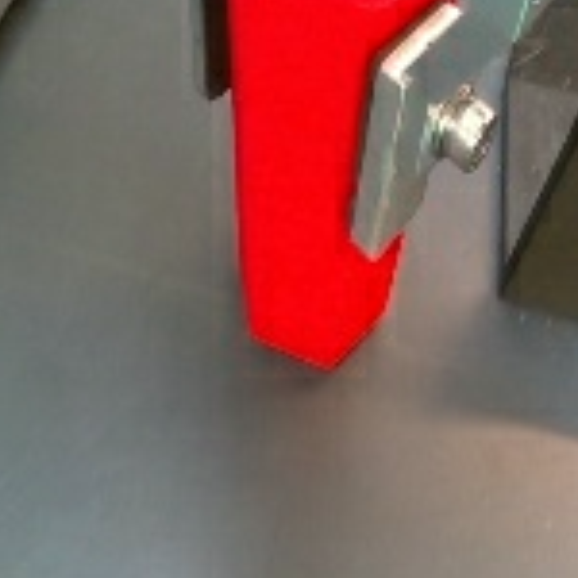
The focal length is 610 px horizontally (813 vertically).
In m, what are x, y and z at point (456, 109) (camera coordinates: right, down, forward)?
(0.031, -0.025, 0.113)

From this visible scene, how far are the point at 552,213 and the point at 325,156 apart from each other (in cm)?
8.1

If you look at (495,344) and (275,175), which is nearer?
(275,175)

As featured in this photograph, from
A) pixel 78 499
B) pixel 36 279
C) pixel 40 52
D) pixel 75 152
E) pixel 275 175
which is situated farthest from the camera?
pixel 40 52

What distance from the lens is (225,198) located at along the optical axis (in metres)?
0.219

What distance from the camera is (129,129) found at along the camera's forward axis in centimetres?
22.9

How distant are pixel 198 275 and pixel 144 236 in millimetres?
23

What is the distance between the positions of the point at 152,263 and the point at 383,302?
0.078 m

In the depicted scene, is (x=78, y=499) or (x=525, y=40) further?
(x=525, y=40)

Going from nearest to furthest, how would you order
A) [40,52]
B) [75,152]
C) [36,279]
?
1. [36,279]
2. [75,152]
3. [40,52]

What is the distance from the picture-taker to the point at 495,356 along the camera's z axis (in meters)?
0.199

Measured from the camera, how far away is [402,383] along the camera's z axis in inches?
7.61

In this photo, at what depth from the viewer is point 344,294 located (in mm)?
167

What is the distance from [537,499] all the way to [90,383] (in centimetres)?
13.7

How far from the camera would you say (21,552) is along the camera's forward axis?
16.4cm

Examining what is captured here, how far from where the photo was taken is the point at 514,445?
0.187 metres

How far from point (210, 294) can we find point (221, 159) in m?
0.045

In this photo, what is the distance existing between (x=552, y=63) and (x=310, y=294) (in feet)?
0.461

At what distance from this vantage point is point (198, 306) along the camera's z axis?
20.0cm

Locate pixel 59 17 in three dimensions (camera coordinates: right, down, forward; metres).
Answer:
(-0.099, -0.088, 0.253)

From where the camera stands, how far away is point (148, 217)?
0.698ft

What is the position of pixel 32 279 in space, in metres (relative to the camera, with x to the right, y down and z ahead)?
(-0.087, -0.002, 0.200)
